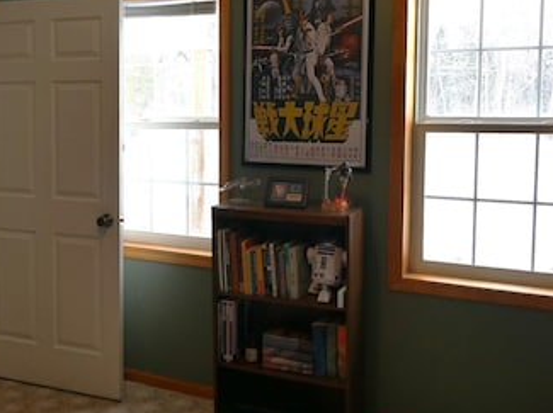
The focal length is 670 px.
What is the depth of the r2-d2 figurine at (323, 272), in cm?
286.5
